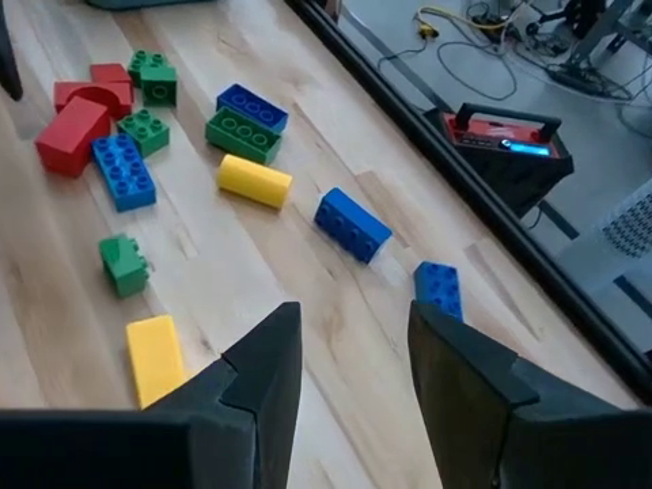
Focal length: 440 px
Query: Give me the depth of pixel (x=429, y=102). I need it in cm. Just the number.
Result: 224.6
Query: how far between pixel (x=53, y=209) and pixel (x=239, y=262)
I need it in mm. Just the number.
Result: 150
